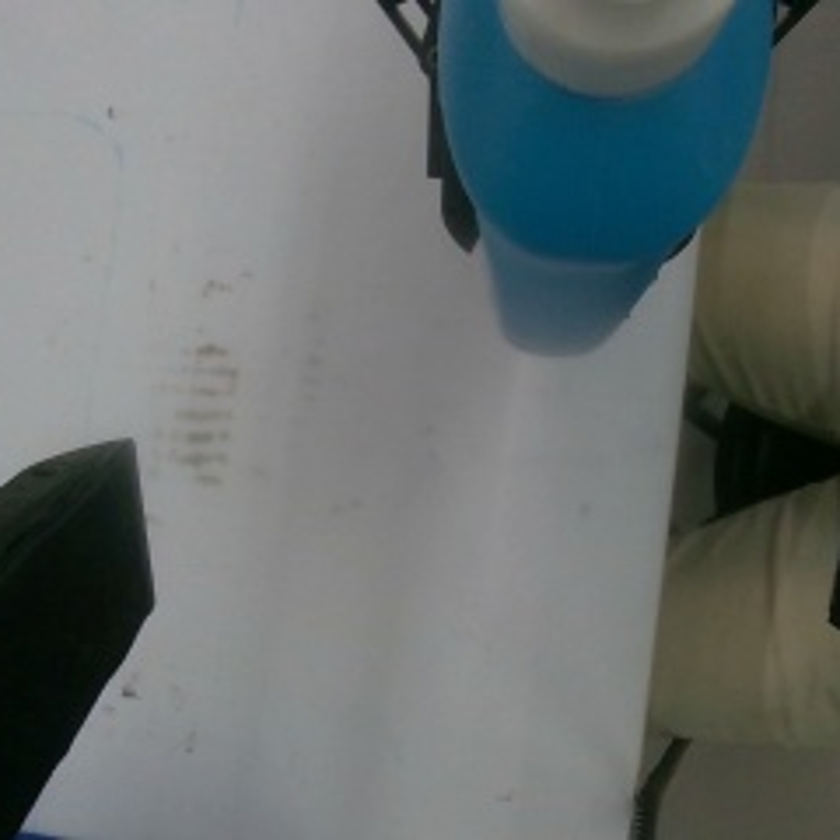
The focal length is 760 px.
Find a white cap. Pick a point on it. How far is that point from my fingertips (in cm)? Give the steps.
Where the fingertips would meet: at (478, 471), depth: about 11.4 cm
White cap: at (614, 33), depth: about 9.4 cm
Forward = object depth - fingertip depth = 9.4 - 11.4 = -2.0 cm
Right of the fingertips: about 1.5 cm
Down from the fingertips: about -5.6 cm
Straight-line distance = sqrt(forward^2 + right^2 + down^2) = sqrt((-2.0)^2 + 1.5^2 + (-5.6)^2) = 6.1 cm
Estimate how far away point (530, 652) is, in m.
0.374
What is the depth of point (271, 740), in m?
0.381
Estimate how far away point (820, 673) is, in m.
0.463
